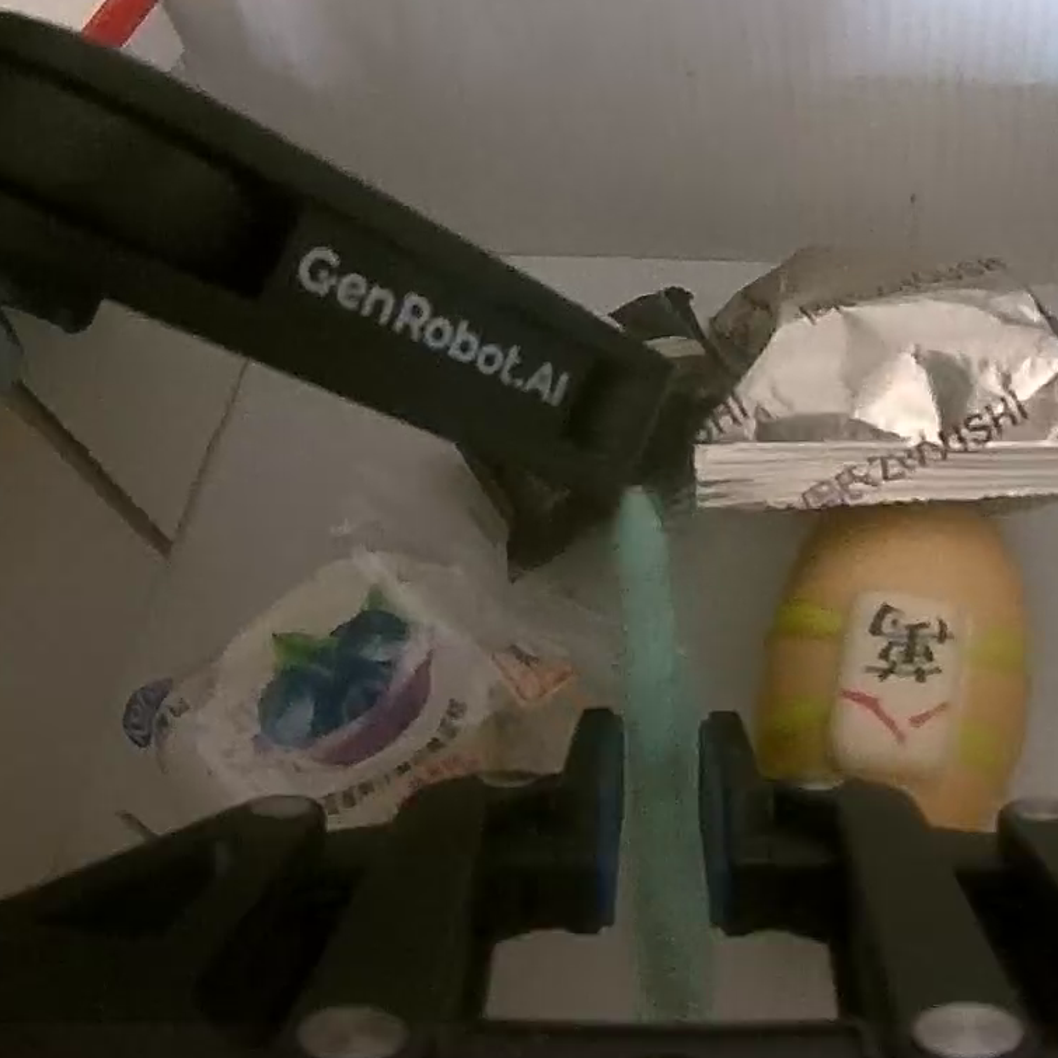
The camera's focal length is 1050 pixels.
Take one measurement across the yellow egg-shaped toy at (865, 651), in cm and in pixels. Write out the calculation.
Actual span ≈ 4.4 cm
Endpoints: (770, 637), (1026, 677)
Span in pixels = √((1026 − 770)² + (677 − 637)²) = 259 px
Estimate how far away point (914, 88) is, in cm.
21.0
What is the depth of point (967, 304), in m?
0.186
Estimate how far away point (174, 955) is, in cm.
6.2
